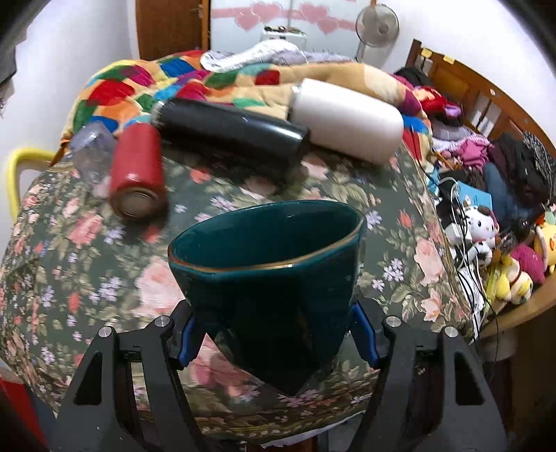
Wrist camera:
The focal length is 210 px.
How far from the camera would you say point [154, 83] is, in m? approx. 0.565 metres
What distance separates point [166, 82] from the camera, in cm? approx. 59.6 centimetres
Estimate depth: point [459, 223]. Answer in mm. approx. 394 millimetres
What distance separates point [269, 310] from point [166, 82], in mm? approx. 881 millimetres
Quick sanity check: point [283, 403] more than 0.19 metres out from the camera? no
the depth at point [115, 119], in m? approx. 0.397 metres
